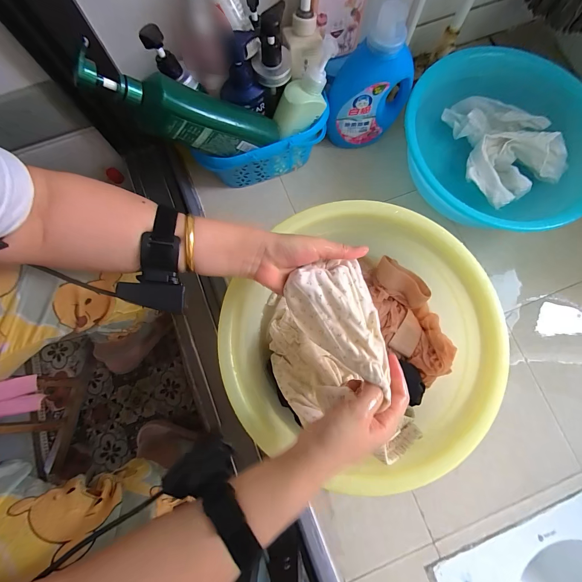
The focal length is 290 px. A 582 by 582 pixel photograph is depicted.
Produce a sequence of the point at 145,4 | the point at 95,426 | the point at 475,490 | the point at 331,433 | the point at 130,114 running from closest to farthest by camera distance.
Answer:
the point at 331,433 < the point at 130,114 < the point at 145,4 < the point at 475,490 < the point at 95,426

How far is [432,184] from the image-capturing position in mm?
540

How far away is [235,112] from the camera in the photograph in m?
0.440

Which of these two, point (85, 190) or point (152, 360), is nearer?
point (85, 190)

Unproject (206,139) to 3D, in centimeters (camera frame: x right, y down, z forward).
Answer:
(-12.7, -22.8, 43.7)

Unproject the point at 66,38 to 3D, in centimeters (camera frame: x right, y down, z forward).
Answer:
(-30.0, -33.8, 38.9)

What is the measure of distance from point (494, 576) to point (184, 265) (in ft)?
2.313

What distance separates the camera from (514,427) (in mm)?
528

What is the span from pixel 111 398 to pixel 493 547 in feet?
2.766

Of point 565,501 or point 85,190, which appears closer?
point 85,190

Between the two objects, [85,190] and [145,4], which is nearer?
[85,190]

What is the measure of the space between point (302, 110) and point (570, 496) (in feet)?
2.655

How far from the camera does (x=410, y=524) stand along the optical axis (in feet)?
1.612

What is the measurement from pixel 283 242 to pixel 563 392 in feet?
2.006

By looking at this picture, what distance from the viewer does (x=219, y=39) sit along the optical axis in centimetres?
41.7

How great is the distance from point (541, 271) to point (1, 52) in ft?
3.129

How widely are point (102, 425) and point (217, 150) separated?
0.701 metres

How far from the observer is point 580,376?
1.802 ft

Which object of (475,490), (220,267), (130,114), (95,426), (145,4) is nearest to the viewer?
(220,267)

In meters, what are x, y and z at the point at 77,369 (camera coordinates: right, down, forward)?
(-0.537, 0.197, 0.730)

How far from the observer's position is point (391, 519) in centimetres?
49.2

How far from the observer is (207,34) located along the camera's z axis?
0.425m

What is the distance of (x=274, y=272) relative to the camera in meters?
0.328
